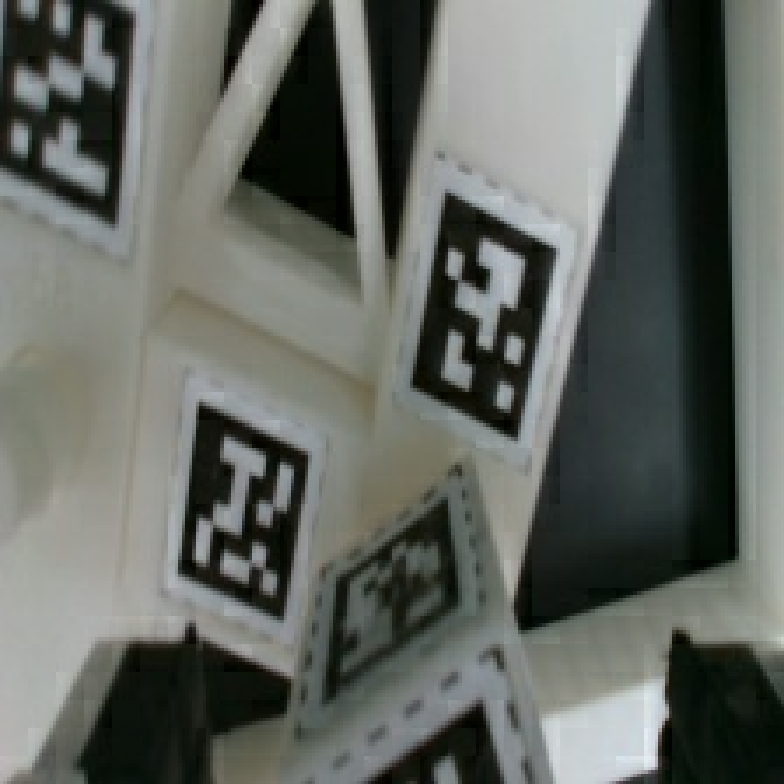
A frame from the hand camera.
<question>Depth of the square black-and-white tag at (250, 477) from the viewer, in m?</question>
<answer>0.097 metres</answer>
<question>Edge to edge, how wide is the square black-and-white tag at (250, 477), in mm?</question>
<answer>24 millimetres</answer>
